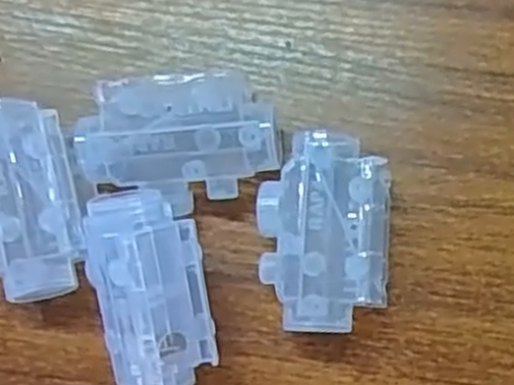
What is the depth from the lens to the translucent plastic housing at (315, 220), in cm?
27.9
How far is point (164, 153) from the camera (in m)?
0.267
